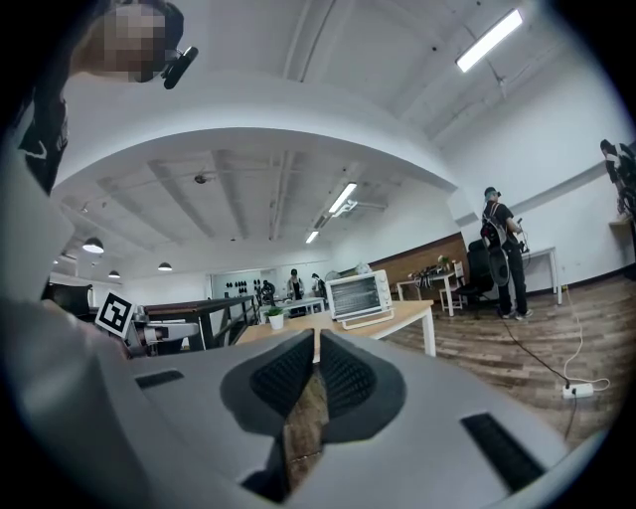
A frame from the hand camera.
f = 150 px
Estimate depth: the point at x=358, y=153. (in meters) Around 1.278 m.
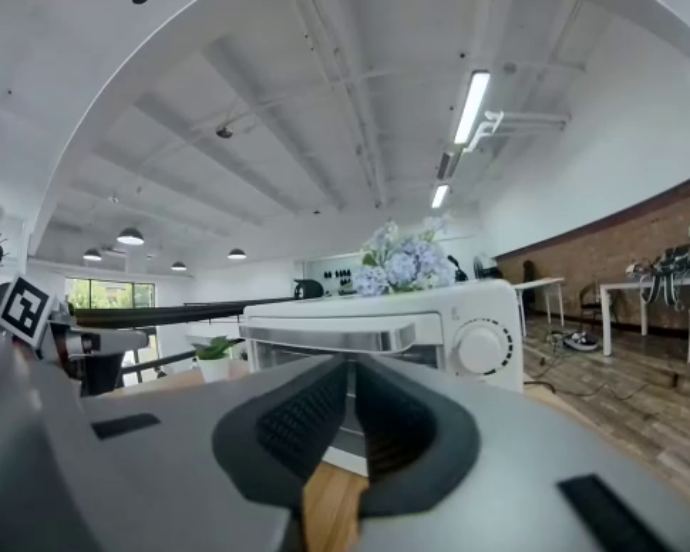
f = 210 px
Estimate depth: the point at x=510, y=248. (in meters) Around 4.035 m.
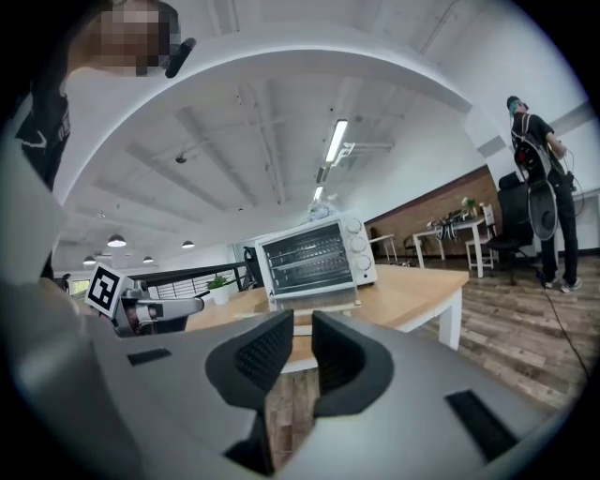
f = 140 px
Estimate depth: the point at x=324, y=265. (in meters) Around 0.507 m.
